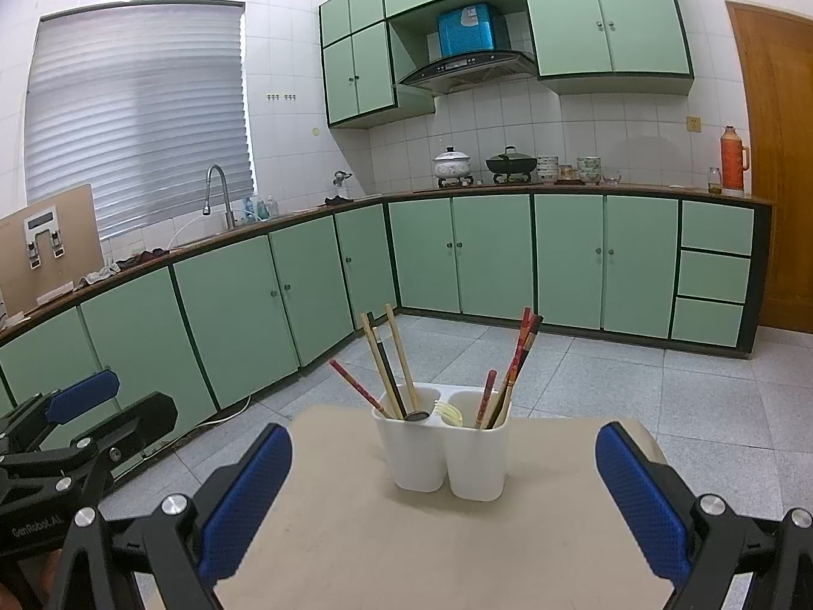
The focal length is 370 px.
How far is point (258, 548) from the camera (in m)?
0.35
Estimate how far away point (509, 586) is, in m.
0.30
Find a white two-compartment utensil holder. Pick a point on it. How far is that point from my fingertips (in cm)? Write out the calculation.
Where the fingertips would meet: pixel (448, 427), depth ~ 12.9 cm
White two-compartment utensil holder: pixel (428, 449), depth ~ 40.5 cm
Ahead = object depth - fingertip depth = 40.5 - 12.9 = 27.6 cm
Right of the fingertips ~ -2.0 cm
Down from the fingertips ~ 10.4 cm
Distance = sqrt(ahead**2 + right**2 + down**2) = sqrt(27.6**2 + (-2.0)**2 + 10.4**2) = 29.6 cm
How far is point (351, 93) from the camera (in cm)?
210.5
